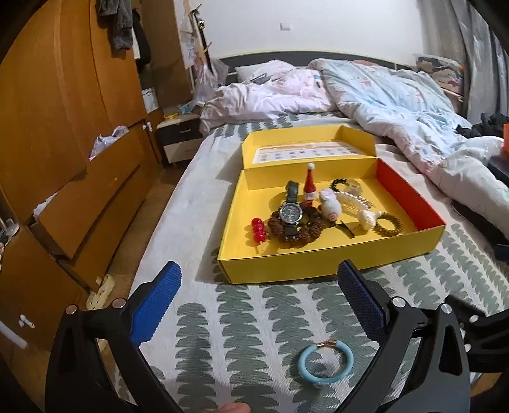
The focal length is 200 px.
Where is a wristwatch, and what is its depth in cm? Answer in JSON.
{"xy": [290, 211], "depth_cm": 32.8}
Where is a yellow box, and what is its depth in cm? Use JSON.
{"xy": [260, 192], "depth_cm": 43.8}
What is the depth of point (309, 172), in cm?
35.8
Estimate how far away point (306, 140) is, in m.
0.620
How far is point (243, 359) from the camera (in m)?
0.176
